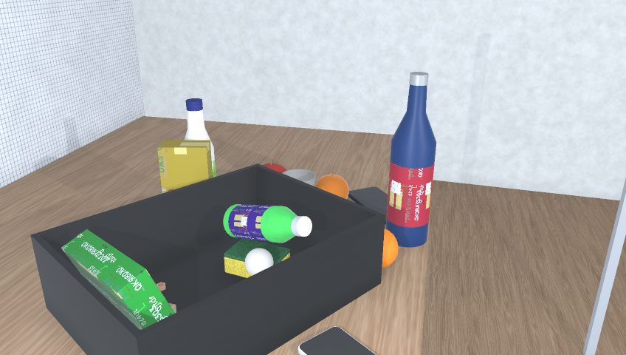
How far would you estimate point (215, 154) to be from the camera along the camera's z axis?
138.8 centimetres

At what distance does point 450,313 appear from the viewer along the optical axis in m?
2.217

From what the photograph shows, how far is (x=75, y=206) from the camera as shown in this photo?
3.572 ft

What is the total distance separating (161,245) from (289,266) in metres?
0.303

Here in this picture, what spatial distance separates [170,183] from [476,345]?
1.536 metres

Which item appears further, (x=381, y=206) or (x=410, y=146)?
(x=381, y=206)

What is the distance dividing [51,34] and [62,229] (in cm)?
73.6

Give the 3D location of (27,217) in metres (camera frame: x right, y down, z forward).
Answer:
(-0.560, 0.079, 1.041)

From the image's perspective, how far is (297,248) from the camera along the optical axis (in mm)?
929

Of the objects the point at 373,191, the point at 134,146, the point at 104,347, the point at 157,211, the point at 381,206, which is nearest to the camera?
the point at 104,347

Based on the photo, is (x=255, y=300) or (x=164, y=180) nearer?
(x=255, y=300)

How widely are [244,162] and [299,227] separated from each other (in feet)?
1.956

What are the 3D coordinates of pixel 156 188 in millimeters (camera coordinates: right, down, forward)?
(-348, 25, 1175)

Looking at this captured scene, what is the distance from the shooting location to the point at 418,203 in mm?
911

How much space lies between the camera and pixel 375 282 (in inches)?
32.40

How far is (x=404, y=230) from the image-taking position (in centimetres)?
93.0

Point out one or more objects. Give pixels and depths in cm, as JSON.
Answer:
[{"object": "bottle", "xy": [412, 169], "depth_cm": 88.6}, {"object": "box", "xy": [118, 279], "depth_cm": 60.8}, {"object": "ball", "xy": [258, 260], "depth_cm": 77.5}]

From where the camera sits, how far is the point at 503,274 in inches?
98.32
